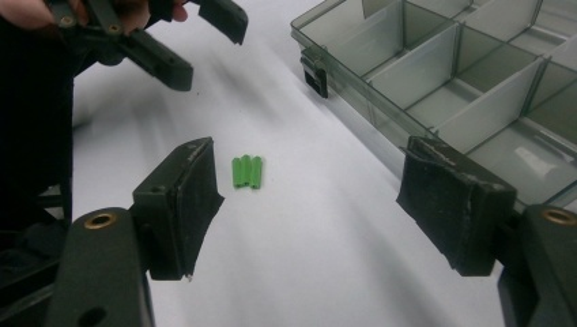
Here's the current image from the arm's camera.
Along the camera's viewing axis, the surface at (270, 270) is 7 in out.
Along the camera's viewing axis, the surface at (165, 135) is 11 in out.
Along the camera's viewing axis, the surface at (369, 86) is 6 in out.
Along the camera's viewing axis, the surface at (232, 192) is 8 in out.
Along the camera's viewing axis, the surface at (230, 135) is 10 in out.
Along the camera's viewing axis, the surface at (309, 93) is 9 in out.
